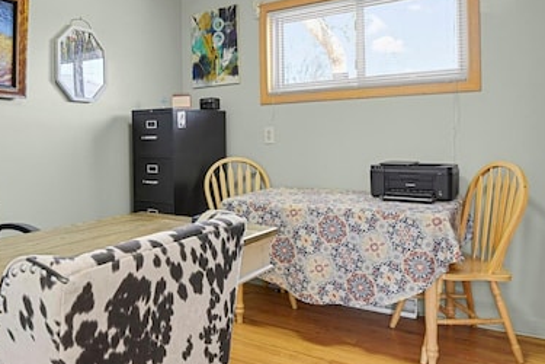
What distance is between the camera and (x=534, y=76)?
275 cm

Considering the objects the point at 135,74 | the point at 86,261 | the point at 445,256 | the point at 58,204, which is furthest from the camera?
the point at 135,74

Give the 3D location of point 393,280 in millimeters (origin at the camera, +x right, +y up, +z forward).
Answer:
(569, -468, 2461)

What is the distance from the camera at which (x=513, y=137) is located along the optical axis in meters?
2.82

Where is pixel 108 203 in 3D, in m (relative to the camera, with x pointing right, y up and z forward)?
(-1.15, -0.15, 3.15)

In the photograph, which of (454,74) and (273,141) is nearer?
(454,74)

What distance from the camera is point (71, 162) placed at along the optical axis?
286 cm

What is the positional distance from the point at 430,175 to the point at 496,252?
0.46 meters

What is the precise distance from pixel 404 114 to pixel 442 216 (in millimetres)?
901

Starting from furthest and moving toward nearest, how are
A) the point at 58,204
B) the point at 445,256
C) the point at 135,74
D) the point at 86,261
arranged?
the point at 135,74 → the point at 58,204 → the point at 445,256 → the point at 86,261

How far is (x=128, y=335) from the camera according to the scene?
700 millimetres

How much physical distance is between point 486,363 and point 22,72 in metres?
2.84

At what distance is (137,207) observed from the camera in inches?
131

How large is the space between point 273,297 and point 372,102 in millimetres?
1473

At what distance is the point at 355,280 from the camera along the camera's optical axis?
8.32 ft

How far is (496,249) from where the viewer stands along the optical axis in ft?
8.61

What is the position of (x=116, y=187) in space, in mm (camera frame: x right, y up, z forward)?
(-1110, -38, 3220)

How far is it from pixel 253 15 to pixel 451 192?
1.87 m

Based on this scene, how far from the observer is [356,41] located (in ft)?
10.5

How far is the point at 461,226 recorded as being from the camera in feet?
9.23

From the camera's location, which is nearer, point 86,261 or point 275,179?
point 86,261

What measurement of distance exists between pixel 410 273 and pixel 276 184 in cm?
128
